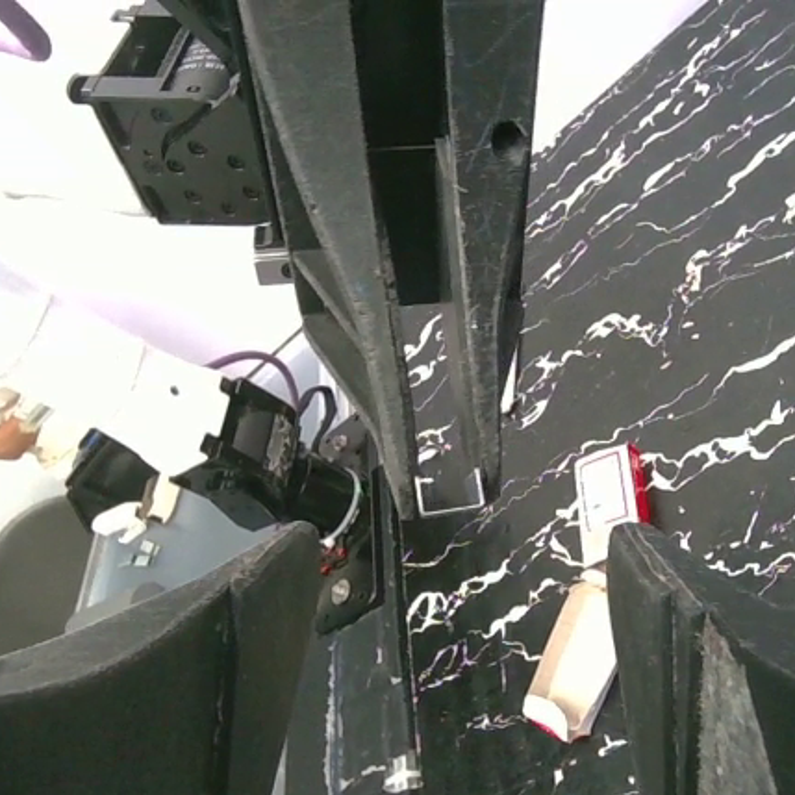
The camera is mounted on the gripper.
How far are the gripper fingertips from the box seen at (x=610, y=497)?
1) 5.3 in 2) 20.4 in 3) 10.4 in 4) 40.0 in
3
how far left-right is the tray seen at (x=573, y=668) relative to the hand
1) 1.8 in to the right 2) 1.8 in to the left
1
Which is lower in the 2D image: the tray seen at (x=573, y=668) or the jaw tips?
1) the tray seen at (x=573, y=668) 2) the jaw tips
1
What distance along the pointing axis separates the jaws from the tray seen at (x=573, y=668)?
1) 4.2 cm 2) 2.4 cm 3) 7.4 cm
3
